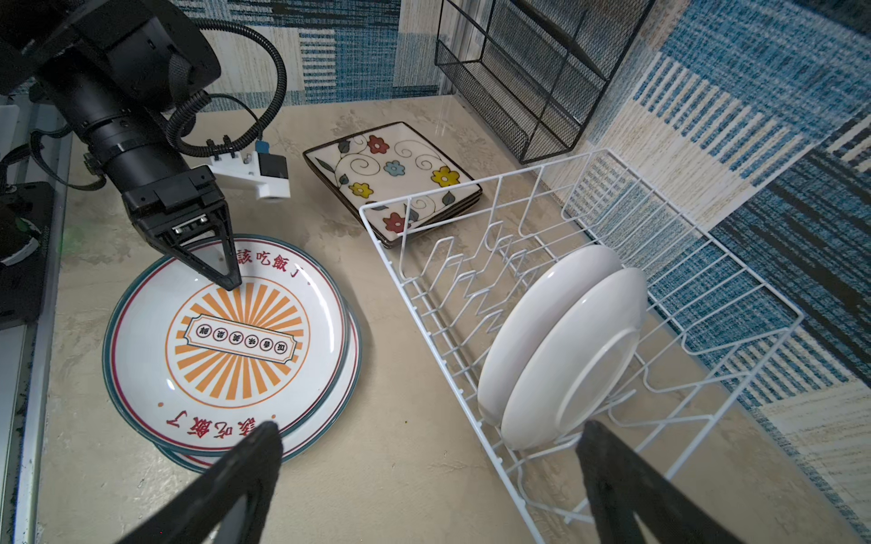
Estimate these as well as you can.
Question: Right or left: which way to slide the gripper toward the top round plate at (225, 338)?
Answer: left

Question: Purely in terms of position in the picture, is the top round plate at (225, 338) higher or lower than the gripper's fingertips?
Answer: higher

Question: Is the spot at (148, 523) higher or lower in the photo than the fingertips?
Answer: lower

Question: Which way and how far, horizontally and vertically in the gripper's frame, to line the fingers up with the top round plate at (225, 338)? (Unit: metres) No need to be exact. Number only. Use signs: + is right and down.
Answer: (-0.22, 0.12)

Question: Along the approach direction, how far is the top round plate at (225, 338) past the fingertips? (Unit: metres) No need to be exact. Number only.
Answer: 0.20

